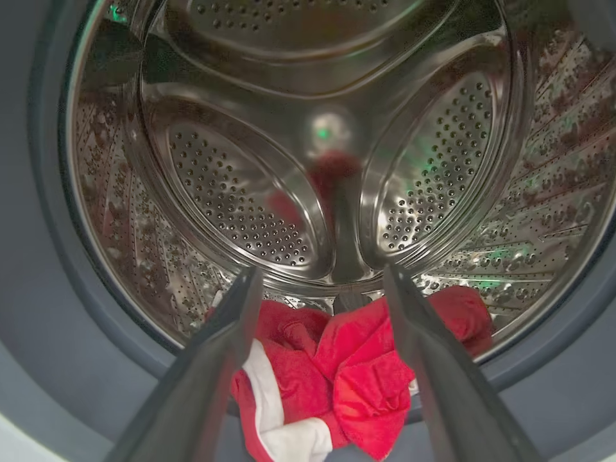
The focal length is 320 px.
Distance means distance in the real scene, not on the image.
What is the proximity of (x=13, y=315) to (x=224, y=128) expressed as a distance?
0.306 meters

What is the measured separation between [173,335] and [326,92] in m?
0.304

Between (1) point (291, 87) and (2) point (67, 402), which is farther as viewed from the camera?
(1) point (291, 87)

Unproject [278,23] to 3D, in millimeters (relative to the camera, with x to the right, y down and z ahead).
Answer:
(-30, -219, 320)

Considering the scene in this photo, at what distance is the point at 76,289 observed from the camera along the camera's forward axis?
163 millimetres

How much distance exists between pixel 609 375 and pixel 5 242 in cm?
27.4

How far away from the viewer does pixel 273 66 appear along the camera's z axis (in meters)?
0.354

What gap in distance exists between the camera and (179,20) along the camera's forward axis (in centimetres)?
30.6

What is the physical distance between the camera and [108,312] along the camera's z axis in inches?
7.22

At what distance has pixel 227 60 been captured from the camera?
346mm

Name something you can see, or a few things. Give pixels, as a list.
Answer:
- steel drum (322, 160)

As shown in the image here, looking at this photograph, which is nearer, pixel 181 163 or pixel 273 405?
pixel 273 405

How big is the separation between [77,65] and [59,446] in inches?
6.57

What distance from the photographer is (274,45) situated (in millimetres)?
337

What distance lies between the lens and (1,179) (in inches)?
4.31

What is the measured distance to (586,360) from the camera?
156mm

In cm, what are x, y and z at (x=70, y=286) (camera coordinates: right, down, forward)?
(-11.9, 2.8, 15.8)

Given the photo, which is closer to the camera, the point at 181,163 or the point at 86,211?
the point at 86,211
